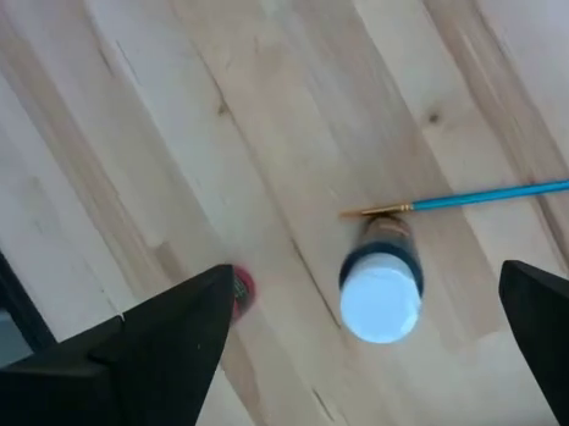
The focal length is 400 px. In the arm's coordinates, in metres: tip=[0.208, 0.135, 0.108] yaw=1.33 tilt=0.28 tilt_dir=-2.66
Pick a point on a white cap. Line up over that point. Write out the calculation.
White cap: at (381, 297)
Spot straight below the gripper: (386, 256)
Gap right in the picture ≈ -0.001 m
Gap up in the picture ≈ -0.012 m
Picture right, in the arm's axes = (cos(yaw), sin(yaw)) = (cos(1.33), sin(1.33)) = (0.238, 0.971)
Picture up, in the arm's axes = (-sin(yaw), cos(yaw)) = (-0.971, 0.238)
Move = gap right * picture right + gap up * picture up = -0.001 * (0.238, 0.971) + (-0.012) * (-0.971, 0.238) = (0.011, -0.004) m
Goal = tip + move = (0.208, 0.135) + (0.011, -0.004) = (0.219, 0.131) m
Distance to move = sqrt(0.011^2 + (-0.004)^2) = 0.012 m
Lined up to begin with (within 0.02 m)? 0.012 < 0.02, so yes
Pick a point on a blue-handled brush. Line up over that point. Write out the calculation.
Blue-handled brush: at (532, 189)
Spot straight below the gripper: (386, 256)
Gap right in the picture ≈ 0.071 m
Gap up in the picture ≈ 0.016 m
Picture right, in the arm's axes = (cos(yaw), sin(yaw)) = (cos(1.33), sin(1.33)) = (0.238, 0.971)
Picture up, in the arm's axes = (-sin(yaw), cos(yaw)) = (-0.971, 0.238)
Move = gap right * picture right + gap up * picture up = 0.071 * (0.238, 0.971) + 0.016 * (-0.971, 0.238) = (0.001, 0.073) m
Goal = tip + move = (0.208, 0.135) + (0.001, 0.073) = (0.209, 0.208) m
Distance to move = sqrt(0.001^2 + 0.073^2) = 0.073 m
Lined up to begin with (within 0.02 m)? 0.073 >= 0.02, so no
